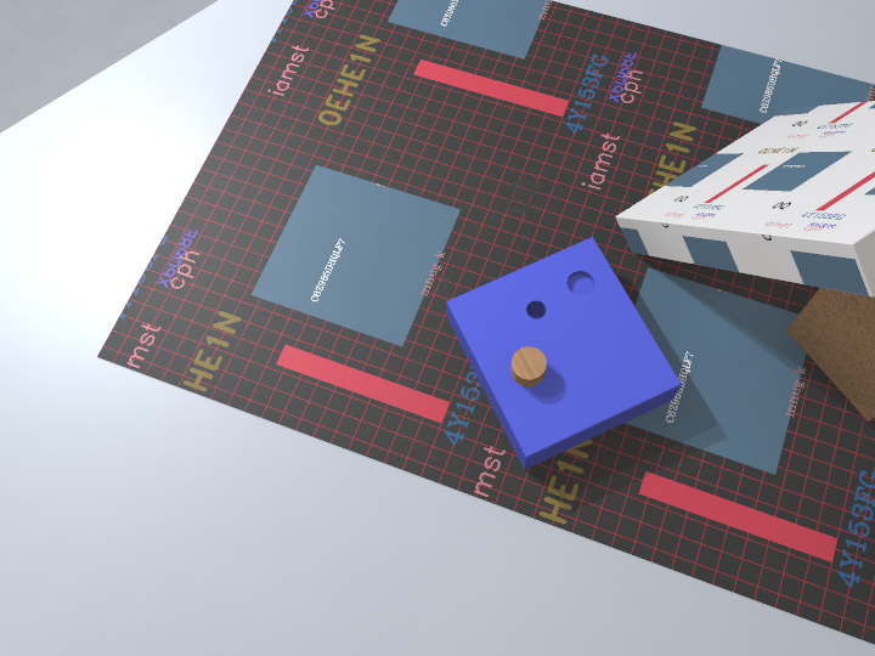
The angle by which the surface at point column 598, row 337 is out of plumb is 90°.
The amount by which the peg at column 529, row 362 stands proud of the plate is 0.4 inches.
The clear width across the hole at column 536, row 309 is 0.4 inches.
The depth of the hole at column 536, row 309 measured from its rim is 0.7 inches.
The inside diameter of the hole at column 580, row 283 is 0.5 inches.
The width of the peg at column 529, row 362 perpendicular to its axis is 0.6 inches.
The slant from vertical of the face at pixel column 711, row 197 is 38°.
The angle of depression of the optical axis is 67°.
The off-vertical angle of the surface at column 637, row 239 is 0°.
